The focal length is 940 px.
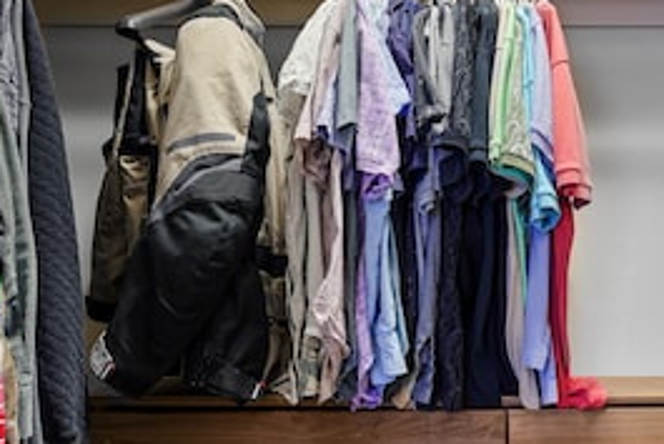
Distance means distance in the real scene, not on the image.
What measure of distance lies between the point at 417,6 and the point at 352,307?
518 millimetres

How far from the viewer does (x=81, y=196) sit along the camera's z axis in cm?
208

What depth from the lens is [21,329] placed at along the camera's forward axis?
125 centimetres

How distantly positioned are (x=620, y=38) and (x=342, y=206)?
858 millimetres

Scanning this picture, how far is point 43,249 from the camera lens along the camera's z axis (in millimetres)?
1350

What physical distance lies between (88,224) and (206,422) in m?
0.70

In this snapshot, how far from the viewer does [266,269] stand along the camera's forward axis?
5.09ft

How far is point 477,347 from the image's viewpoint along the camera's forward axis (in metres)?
1.50

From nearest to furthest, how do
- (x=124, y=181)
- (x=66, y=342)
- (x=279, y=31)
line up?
(x=66, y=342)
(x=124, y=181)
(x=279, y=31)

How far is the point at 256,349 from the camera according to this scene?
147 centimetres

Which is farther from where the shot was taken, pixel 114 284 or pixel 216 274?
pixel 114 284

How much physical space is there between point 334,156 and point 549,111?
0.35 m

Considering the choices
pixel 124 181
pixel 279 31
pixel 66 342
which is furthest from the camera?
pixel 279 31

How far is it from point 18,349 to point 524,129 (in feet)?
2.59

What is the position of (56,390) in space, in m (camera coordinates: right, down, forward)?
(-0.37, 0.23, 1.31)

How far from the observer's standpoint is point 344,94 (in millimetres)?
1471

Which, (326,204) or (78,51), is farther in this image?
(78,51)

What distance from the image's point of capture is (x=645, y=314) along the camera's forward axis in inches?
76.7

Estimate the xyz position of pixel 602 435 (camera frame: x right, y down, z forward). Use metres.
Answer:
(0.44, 0.35, 1.47)

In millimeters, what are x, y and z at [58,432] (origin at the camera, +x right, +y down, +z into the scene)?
(-370, 290, 1306)

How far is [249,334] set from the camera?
147cm

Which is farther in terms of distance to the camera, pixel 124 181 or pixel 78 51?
pixel 78 51

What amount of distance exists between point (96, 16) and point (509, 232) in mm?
1026
